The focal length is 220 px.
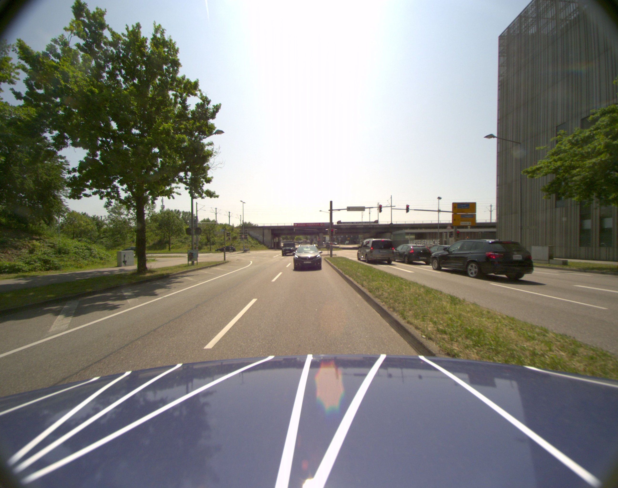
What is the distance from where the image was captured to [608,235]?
56.6ft

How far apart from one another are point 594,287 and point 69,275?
24.1 meters

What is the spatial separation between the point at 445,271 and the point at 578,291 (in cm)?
520

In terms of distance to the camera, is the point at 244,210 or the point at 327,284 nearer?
the point at 327,284

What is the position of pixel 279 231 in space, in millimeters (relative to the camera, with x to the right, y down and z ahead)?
(-9750, -4839, 68984)

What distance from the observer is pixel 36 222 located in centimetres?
1618

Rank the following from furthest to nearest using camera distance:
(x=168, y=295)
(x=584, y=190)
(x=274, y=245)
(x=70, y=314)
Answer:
(x=274, y=245) → (x=584, y=190) → (x=168, y=295) → (x=70, y=314)

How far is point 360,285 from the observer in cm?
721

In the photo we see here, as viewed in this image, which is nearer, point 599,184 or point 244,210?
point 599,184

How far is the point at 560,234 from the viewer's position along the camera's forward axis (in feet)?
67.1

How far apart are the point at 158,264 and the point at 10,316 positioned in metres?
14.2

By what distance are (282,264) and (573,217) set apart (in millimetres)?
26363

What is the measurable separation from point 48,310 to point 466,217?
30823 mm

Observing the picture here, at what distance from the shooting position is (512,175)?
25.3 m

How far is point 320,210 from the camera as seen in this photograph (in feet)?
185

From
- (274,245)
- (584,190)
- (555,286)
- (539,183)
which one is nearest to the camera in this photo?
(555,286)

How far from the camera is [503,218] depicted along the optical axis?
2655 centimetres

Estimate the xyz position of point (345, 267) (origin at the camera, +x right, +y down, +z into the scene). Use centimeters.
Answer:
(201, 120, 1222)

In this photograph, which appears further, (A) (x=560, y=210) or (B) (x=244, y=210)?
(B) (x=244, y=210)

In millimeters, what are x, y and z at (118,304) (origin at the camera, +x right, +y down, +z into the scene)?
(-5939, 1801, 6713)

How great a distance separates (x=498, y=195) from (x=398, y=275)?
26.7 metres

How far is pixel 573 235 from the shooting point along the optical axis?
768 inches

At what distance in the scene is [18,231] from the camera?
15.4 meters
